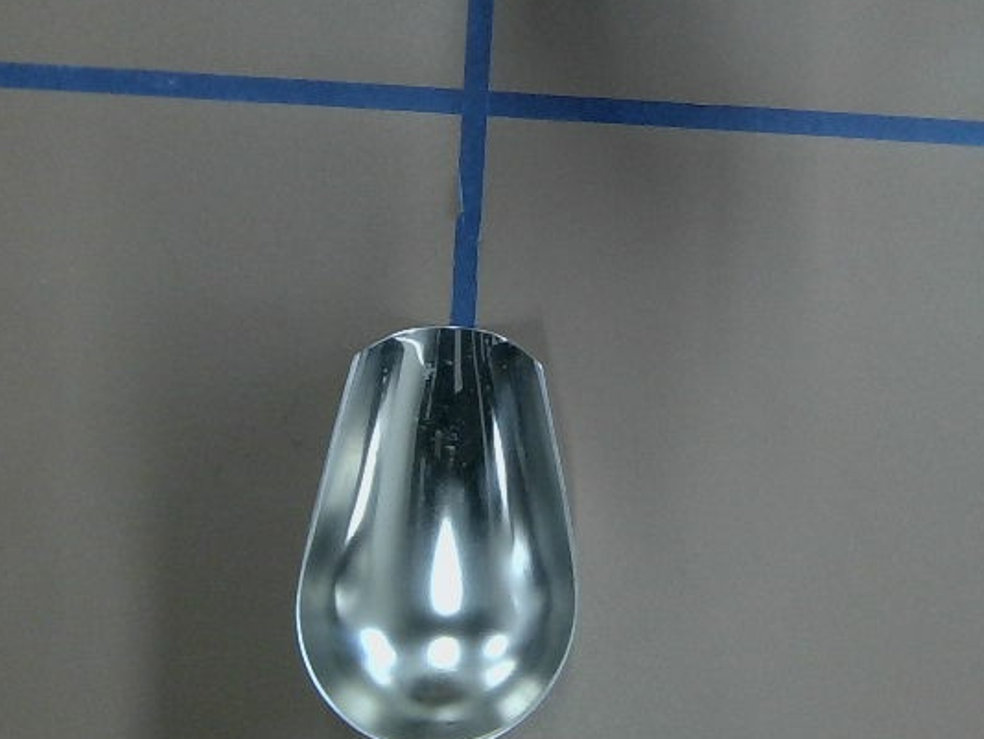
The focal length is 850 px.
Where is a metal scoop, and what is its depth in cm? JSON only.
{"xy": [435, 607], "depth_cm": 30.2}
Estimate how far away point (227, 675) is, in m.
0.329
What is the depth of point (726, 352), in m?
0.338
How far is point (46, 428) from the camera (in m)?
0.328
